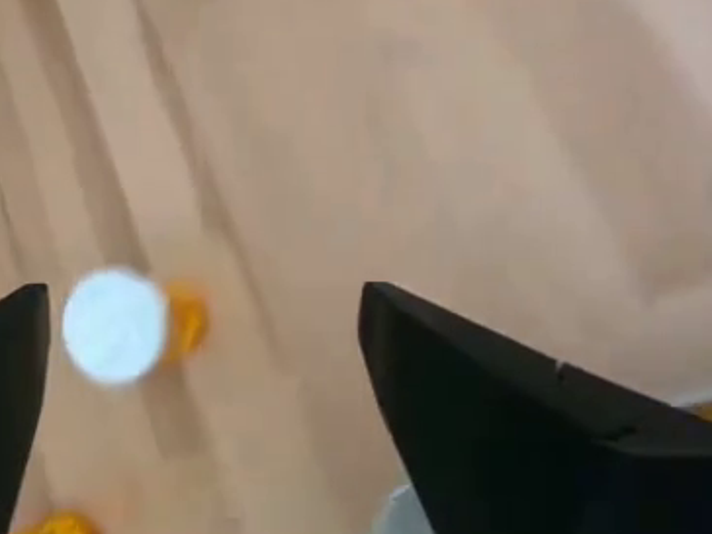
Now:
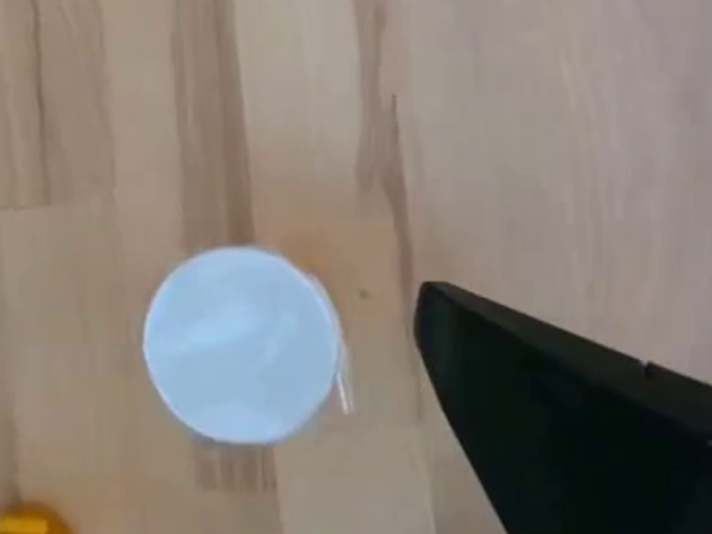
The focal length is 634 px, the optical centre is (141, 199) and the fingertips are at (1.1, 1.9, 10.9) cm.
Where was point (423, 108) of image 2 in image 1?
[233, 177]
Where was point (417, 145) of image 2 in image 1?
[234, 202]
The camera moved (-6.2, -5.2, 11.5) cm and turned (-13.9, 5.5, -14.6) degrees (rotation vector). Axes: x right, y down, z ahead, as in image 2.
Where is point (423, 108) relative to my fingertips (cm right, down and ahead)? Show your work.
Same point in image 1: (233, 177)
Lens distortion: small
With the camera's turn undone = (233, 177) rotated by (13.9, -5.5, 14.6) degrees = (197, 38)
Disparity in x = 197 - 423 = -226 px
Pixels from centre = 197 - 141 = 56 px
Depth = (focal length * move right - pixels from centre * move ahead) / disparity = (634 * (-6.2) - 56 * 11.5) / (-226) = (-3930.8 - 644) / (-226) = -4574.8 / (-226) = 20.2 cm
Right of the camera = (x - centre x) * depth / focal length = (423 - 141) * 20.2 / 634 = 9.0 cm
Down from the camera = (y - centre y) * depth / focal length = (108 - 199) * 20.2 / 634 = -2.9 cm
From the fingertips = (right, down, depth) - fingertips = (9.0, -2.9, 20.2) - (1.1, 1.9, 10.9) = (7.9, -4.8, 9.3) cm
Between the fingers? no
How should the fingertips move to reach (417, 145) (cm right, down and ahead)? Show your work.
Same point in image 1: (234, 202)
Lens distortion: small
With the camera's turn undone = (234, 202) rotated by (13.9, -5.5, 14.6) degrees = (190, 64)
Disparity in x = 190 - 417 = -227 px
Pixels from centre = 190 - 141 = 49 px
Depth = (focal length * move right - pixels from centre * move ahead) / disparity = (634 * (-6.2) - 49 * 11.5) / (-227) = (-3930.8 - 563.5) / (-227) = -4494.3 / (-227) = 19.8 cm
Right of the camera = (x - centre x) * depth / focal length = (417 - 141) * 19.8 / 634 = 8.6 cm
Down from the camera = (y - centre y) * depth / focal length = (145 - 199) * 19.8 / 634 = -1.7 cm
From the fingertips = (right, down, depth) - fingertips = (8.6, -1.7, 19.8) - (1.1, 1.9, 10.9) = (7.5, -3.6, 8.9) cm
Between the fingers? no
